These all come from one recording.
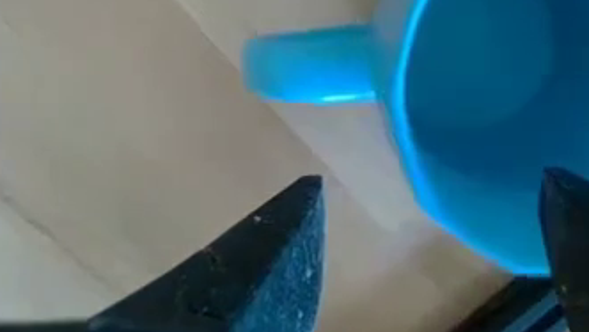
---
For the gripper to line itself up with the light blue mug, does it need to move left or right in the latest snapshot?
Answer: right
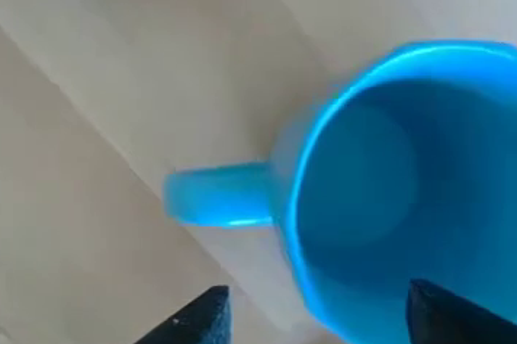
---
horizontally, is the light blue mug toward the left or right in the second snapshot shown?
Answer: right
